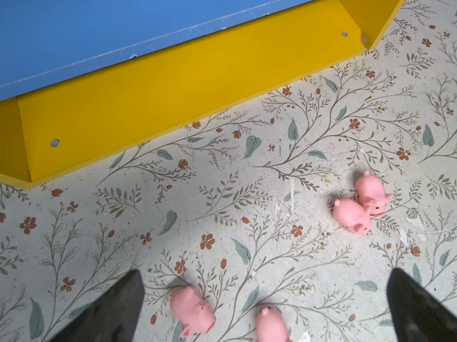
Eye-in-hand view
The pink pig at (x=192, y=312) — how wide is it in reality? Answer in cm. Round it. 3cm
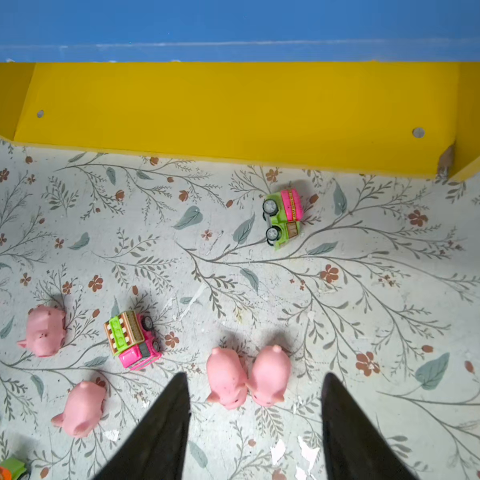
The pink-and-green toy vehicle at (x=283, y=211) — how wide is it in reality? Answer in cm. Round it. 3cm
